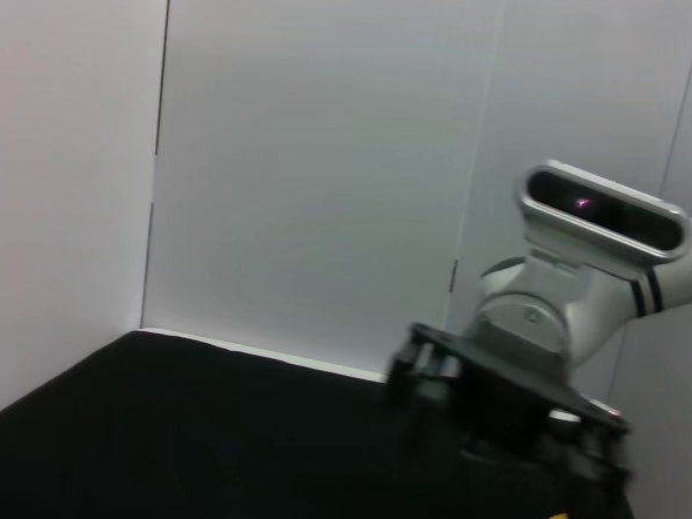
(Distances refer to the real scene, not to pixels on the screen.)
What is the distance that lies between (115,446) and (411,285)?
395 mm

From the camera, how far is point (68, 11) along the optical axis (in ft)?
2.203

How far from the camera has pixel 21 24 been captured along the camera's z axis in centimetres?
61.2

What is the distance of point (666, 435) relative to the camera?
1.011 m

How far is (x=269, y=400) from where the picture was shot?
788mm

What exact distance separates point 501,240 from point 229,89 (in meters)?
0.373

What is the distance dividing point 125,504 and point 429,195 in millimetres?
481

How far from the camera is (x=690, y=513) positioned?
3.213 feet

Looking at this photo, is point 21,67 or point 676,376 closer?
point 21,67

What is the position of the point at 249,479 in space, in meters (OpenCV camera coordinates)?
(-0.084, 0.193, 0.631)

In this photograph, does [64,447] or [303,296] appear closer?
[64,447]

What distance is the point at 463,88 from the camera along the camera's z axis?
0.831 m

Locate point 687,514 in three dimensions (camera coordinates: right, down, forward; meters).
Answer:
(0.464, 0.348, 0.982)

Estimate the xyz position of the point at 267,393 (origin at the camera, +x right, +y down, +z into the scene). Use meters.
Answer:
(-0.088, 0.151, 0.804)

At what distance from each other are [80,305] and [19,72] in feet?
0.860

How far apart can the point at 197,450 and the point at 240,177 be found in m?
0.346

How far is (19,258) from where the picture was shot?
65.8 centimetres

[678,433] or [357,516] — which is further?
[678,433]

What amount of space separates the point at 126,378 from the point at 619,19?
0.682 m

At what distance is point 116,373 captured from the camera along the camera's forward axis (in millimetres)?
794

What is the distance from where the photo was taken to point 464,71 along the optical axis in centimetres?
82.7
